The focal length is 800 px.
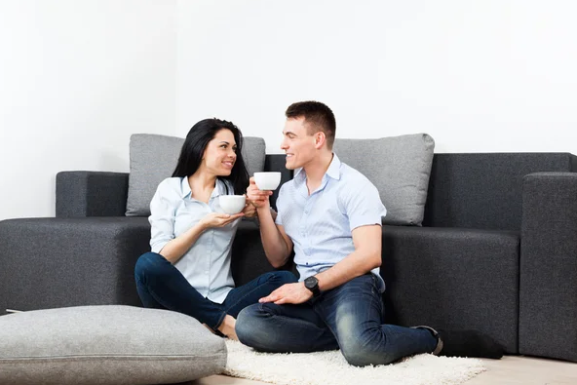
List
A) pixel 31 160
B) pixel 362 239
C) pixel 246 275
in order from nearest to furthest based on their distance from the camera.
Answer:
pixel 362 239, pixel 246 275, pixel 31 160

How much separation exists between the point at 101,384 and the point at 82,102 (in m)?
2.54

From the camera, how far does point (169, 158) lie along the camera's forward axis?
418 cm

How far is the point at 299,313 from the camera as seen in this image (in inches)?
115

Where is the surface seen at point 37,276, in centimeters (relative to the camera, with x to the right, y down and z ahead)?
(-111, 37, 356)

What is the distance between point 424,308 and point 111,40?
259 cm

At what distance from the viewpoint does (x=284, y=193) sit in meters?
3.17

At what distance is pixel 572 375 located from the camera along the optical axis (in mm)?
2645

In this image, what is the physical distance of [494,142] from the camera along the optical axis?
3.93m

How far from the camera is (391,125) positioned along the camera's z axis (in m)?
4.26

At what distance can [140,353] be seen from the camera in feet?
7.60

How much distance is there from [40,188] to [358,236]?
84.4 inches

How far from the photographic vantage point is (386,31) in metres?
4.27

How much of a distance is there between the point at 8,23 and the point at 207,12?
4.40ft

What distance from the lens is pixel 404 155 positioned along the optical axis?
3.67m

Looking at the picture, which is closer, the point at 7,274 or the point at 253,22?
the point at 7,274

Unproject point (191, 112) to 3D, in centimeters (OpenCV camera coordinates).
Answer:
(-62, -51, 510)

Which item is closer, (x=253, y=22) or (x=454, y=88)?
(x=454, y=88)

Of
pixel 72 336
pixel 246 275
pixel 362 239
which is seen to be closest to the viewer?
pixel 72 336

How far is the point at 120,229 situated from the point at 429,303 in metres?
1.29

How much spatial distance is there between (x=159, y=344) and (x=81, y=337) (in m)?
0.22

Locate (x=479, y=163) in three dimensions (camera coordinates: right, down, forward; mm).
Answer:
(863, -132, 3637)

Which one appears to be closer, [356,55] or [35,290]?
[35,290]
